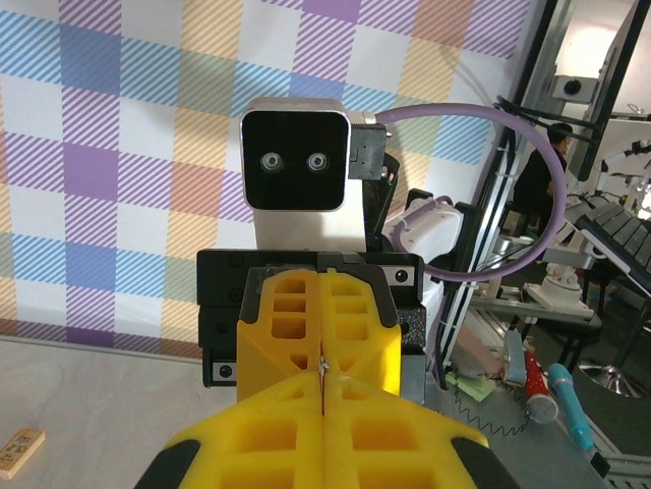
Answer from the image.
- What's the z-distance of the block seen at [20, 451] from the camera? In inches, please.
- Roughly 19.1 inches.
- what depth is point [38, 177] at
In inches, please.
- Estimated at 26.3 inches.
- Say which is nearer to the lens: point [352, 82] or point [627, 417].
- Going with point [352, 82].
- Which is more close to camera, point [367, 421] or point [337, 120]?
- Should be point [367, 421].
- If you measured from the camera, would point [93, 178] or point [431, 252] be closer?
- I'd say point [431, 252].
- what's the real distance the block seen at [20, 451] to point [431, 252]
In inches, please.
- Estimated: 21.6 inches.
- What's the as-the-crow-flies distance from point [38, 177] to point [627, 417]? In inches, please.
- About 116.6 inches apart.
